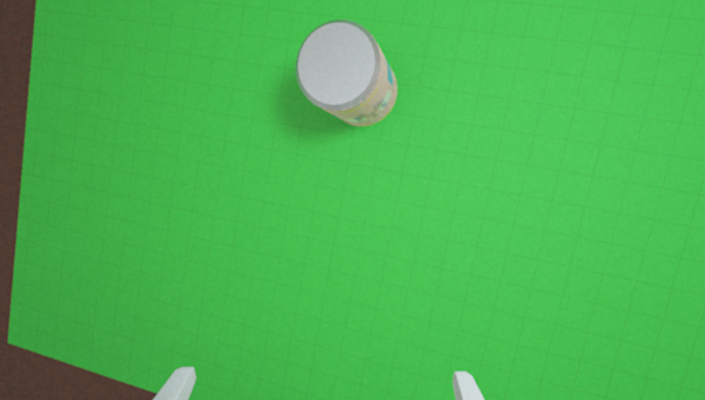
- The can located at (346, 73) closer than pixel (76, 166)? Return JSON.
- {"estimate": true}
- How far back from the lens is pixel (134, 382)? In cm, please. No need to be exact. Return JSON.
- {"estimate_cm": 54}
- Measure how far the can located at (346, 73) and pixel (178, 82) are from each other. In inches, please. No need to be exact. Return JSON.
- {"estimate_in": 10}
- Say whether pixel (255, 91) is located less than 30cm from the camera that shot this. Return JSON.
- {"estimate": false}
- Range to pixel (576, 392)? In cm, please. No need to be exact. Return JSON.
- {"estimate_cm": 42}
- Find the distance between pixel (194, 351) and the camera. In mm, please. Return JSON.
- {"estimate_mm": 520}
